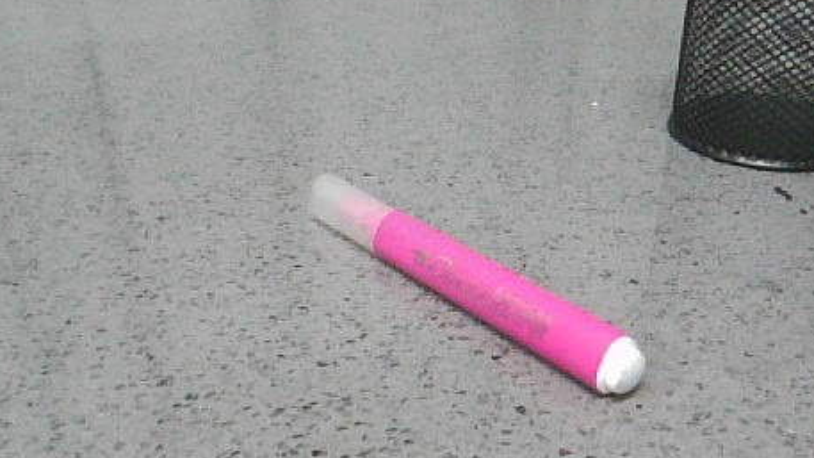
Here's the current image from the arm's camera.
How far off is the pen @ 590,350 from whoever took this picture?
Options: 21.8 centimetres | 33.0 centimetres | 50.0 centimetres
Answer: 21.8 centimetres
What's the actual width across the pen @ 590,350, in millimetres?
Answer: 15 millimetres
